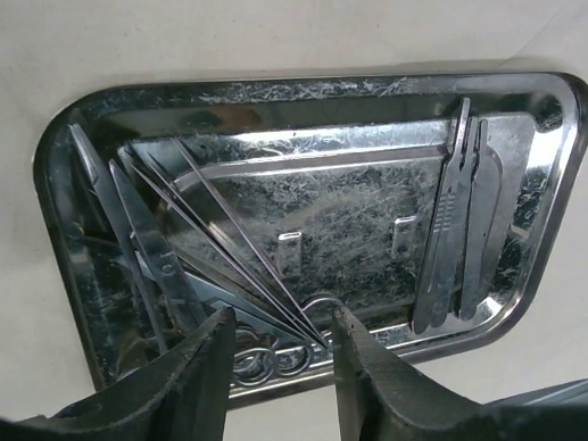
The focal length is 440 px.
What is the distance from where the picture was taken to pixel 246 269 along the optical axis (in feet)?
0.653

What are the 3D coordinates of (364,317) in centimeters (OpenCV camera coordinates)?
(3.9, 5.3, 23.9)

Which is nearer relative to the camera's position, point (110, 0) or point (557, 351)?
point (110, 0)

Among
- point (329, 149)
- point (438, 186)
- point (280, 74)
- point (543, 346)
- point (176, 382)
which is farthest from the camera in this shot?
point (543, 346)

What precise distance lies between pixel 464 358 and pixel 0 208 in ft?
0.885

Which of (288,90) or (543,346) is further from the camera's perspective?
(543,346)

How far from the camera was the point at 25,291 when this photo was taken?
177 millimetres

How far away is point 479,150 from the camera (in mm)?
212

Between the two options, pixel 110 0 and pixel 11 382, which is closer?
pixel 110 0

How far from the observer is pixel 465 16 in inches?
7.09

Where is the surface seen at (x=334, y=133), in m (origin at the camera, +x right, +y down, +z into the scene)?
(0.017, -0.036, 0.186)

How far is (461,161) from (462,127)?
18 mm

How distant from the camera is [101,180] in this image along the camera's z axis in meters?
0.161

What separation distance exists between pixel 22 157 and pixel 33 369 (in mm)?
97

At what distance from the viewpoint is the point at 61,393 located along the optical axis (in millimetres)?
203

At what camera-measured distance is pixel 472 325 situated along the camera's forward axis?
0.266 metres

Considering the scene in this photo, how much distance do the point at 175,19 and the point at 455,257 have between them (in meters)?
0.177

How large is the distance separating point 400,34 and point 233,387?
18.5 cm

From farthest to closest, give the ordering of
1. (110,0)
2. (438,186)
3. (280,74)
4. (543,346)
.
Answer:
(543,346)
(438,186)
(280,74)
(110,0)

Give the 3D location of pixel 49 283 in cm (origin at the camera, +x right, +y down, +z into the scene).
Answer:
(-9.8, 2.5, 17.8)

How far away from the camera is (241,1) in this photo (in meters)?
0.154

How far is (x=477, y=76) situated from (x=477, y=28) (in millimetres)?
19

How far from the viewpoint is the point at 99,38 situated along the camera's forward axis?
5.76 inches
